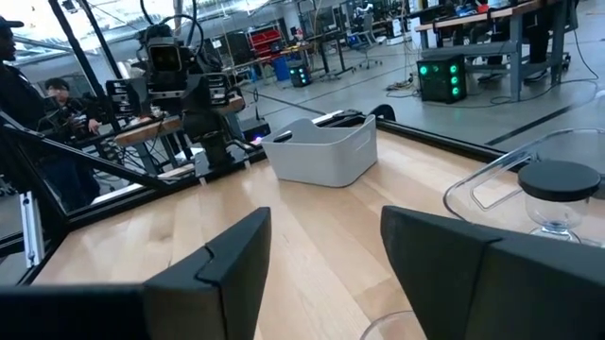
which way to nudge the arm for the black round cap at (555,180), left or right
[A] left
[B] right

[B]

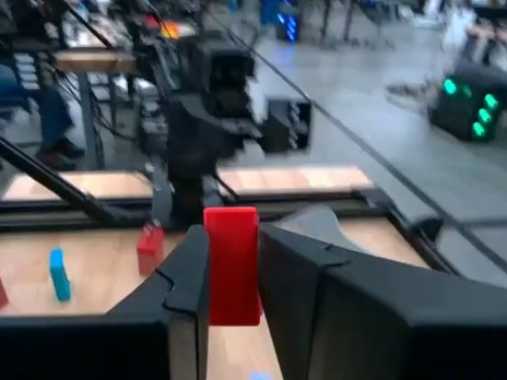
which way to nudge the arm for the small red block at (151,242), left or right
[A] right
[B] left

[B]

